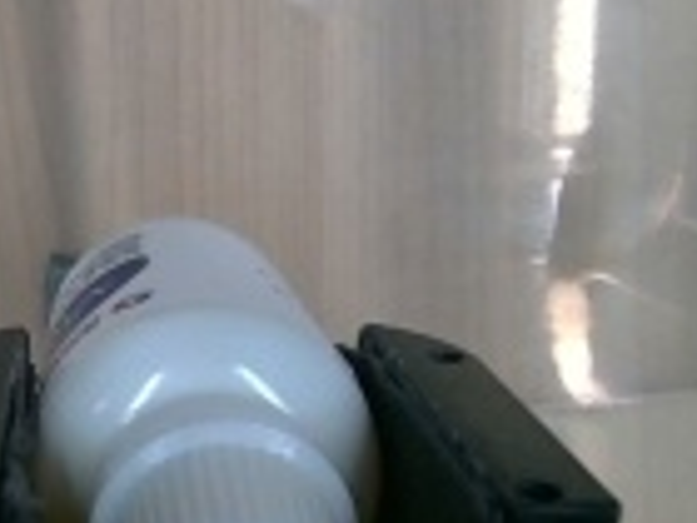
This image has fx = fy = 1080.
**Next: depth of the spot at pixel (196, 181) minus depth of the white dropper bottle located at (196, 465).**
10.0 centimetres.

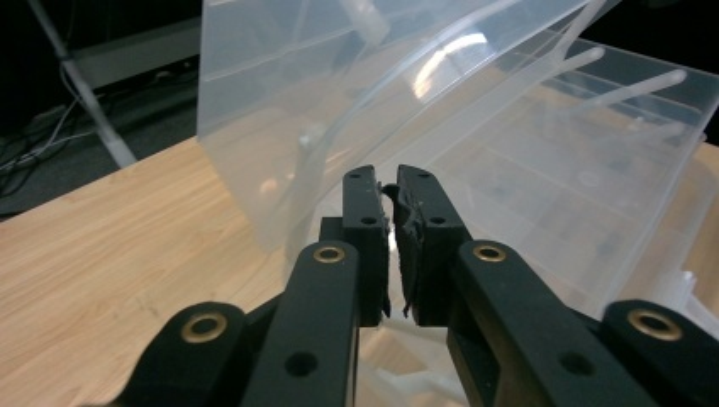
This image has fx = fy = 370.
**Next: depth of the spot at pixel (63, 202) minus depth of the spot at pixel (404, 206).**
31.8 centimetres.

